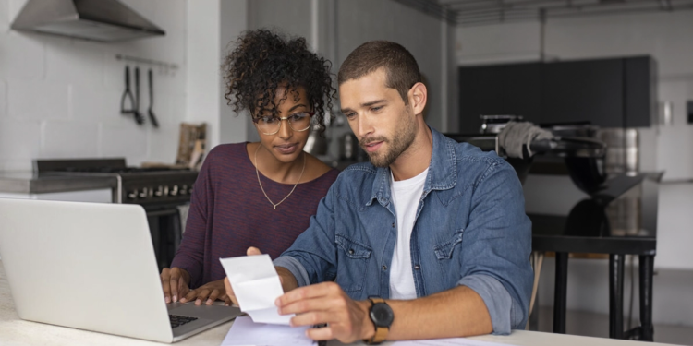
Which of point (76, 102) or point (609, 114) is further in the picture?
point (609, 114)

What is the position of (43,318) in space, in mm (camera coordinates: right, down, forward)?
(-511, 247, 1077)

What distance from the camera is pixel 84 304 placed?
1009 millimetres

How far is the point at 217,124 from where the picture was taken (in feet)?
12.8

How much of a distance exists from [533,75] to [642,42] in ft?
4.52

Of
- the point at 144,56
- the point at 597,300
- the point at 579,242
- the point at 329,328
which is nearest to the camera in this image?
the point at 329,328

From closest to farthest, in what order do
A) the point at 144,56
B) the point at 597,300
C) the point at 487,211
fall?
the point at 487,211, the point at 597,300, the point at 144,56

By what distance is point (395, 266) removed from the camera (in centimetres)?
137

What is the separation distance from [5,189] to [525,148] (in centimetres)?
204

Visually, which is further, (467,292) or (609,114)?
(609,114)

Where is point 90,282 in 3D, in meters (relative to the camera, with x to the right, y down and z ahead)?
(-0.39, 0.17, 0.98)

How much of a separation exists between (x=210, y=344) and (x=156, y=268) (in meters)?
0.16

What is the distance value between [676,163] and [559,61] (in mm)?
1818

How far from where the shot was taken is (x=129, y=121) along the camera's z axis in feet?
12.0

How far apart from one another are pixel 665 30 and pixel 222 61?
5.78 metres

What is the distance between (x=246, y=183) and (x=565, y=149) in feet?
4.14

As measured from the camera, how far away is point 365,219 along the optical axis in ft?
4.62

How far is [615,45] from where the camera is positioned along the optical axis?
25.0ft

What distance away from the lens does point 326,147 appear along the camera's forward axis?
5.05m

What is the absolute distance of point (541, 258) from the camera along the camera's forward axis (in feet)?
7.75

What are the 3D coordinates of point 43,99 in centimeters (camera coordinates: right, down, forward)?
(-150, -37, 317)

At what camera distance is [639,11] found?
24.5ft

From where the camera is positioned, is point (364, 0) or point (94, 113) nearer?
point (94, 113)
